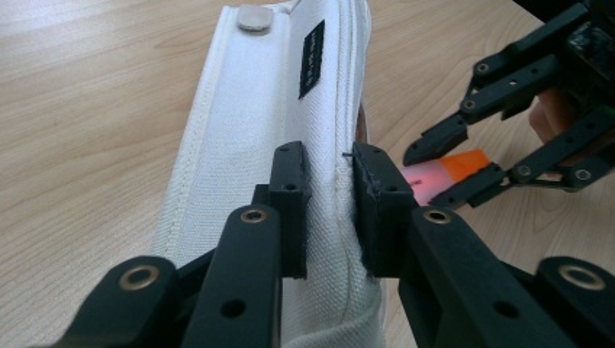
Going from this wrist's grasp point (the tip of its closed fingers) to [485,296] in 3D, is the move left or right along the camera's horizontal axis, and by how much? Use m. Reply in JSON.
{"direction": "right", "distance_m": 0.020}

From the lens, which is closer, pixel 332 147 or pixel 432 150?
pixel 332 147

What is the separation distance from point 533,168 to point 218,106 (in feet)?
0.58

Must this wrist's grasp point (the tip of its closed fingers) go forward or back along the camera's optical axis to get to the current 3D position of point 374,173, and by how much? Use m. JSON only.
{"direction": "back", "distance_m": 0.021}

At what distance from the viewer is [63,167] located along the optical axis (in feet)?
0.54

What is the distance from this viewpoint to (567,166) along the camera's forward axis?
0.15m

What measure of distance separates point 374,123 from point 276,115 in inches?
3.38

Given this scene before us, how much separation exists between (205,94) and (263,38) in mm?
66

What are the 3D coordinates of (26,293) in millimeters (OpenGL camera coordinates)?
(-120, -51, -134)

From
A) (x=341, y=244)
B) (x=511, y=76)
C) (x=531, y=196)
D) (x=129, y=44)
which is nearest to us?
(x=341, y=244)

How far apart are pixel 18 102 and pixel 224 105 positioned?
11.1 centimetres

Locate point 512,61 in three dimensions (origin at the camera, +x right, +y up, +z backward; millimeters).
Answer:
(111, 61, -169)

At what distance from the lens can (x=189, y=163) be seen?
178 mm

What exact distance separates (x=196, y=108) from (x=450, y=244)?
0.568 ft

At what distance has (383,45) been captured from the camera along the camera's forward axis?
30.3 cm

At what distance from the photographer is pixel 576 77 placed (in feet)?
0.53

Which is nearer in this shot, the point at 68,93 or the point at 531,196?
the point at 68,93

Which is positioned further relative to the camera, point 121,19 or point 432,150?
point 121,19

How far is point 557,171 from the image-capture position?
15.5 centimetres

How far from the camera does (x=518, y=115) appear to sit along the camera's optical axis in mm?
307

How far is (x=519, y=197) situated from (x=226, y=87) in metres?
0.24

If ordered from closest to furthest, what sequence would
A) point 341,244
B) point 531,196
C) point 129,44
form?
point 341,244
point 129,44
point 531,196

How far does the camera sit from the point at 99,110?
185mm

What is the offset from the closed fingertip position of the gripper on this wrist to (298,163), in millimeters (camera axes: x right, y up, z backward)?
(-13, 5, 11)

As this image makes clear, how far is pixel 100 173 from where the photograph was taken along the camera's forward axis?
16.8cm

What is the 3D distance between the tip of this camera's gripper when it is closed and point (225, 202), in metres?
0.08

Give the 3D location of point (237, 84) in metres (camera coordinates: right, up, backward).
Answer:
(-0.047, 0.059, -0.209)
